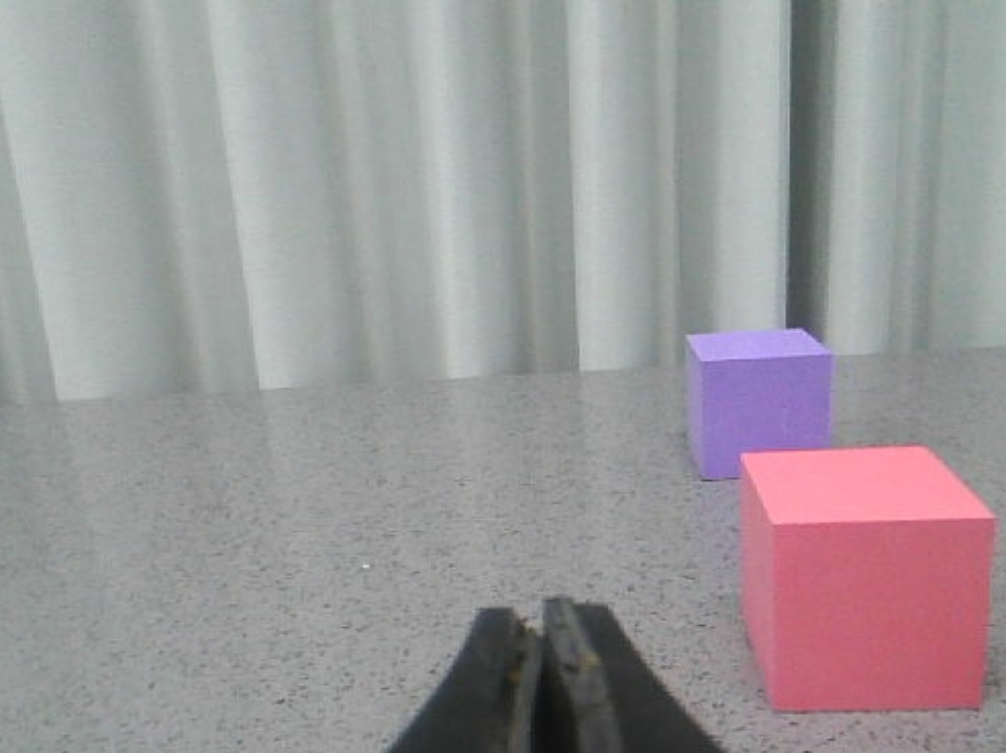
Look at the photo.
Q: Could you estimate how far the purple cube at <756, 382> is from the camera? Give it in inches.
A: Roughly 18.5 in
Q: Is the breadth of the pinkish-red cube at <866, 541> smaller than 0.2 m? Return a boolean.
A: True
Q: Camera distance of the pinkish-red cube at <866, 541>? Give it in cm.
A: Roughly 27.7 cm
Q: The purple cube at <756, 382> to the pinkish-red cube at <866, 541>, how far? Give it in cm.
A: Roughly 20.1 cm
